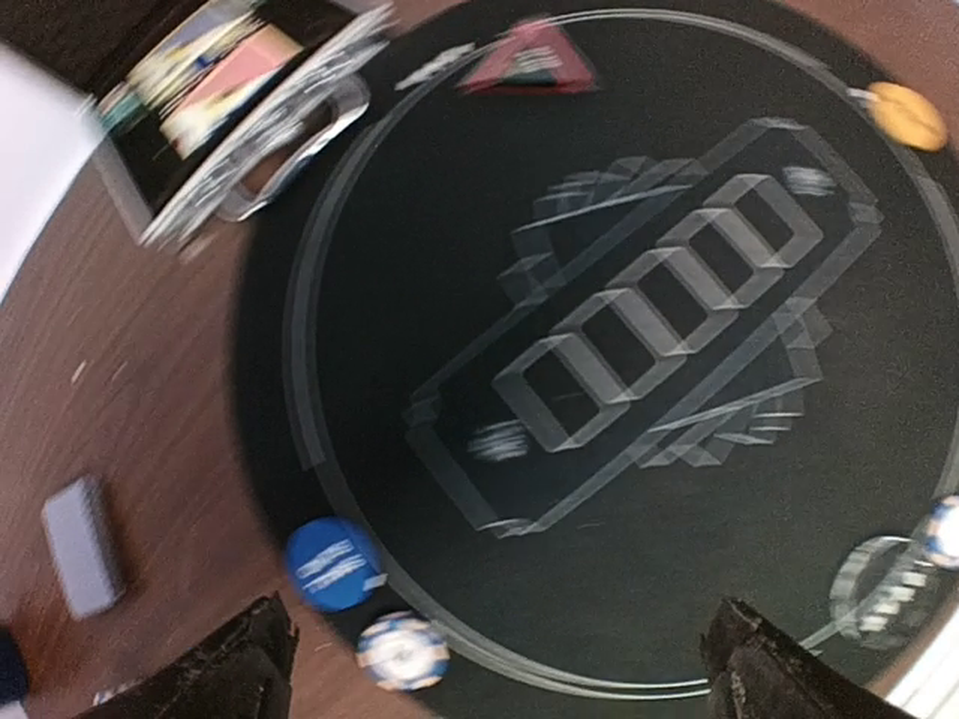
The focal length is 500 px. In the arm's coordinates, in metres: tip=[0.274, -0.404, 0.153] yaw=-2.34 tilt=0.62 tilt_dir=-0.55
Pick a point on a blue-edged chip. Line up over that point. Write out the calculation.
Blue-edged chip: pixel (400, 650)
Going straight down, the gripper lands at: (542, 538)
Offset right in the picture ~ -0.068 m
Offset up in the picture ~ -0.059 m
Picture right, in the arm's axes = (cos(yaw), sin(yaw)) = (cos(-2.34), sin(-2.34)) = (-0.696, -0.718)
Picture up, in the arm's axes = (-sin(yaw), cos(yaw)) = (0.718, -0.696)
Move = offset right * picture right + offset up * picture up = -0.068 * (-0.696, -0.718) + (-0.059) * (0.718, -0.696) = (0.005, 0.090) m
Target = tip + move = (0.274, -0.404) + (0.005, 0.090) = (0.279, -0.314) m
Distance to move = sqrt(0.005**2 + 0.090**2) = 0.090 m
Lined up already (within 0.02 m)? 0.090 >= 0.02, so no
